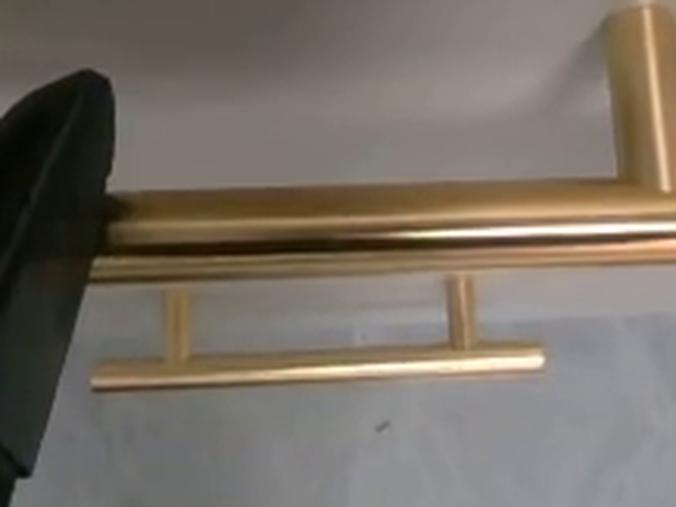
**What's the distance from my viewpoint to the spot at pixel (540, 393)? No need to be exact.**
about 483 mm

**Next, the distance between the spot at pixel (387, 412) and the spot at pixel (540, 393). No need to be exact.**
about 72 mm

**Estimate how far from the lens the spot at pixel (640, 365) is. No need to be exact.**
about 483 mm

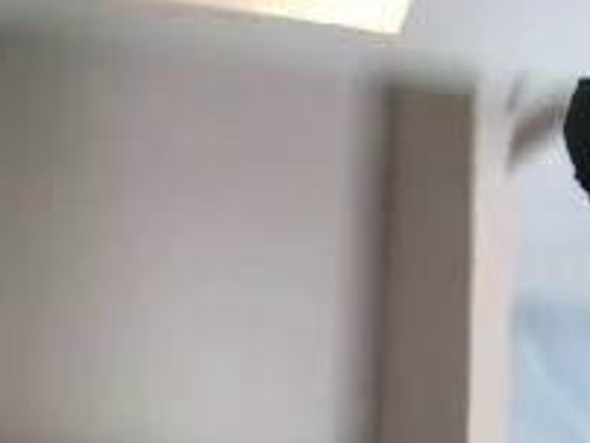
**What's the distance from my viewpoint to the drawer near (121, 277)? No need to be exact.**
about 565 mm

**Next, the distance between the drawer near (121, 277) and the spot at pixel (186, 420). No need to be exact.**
about 90 mm

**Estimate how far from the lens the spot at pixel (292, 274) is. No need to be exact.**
about 585 mm

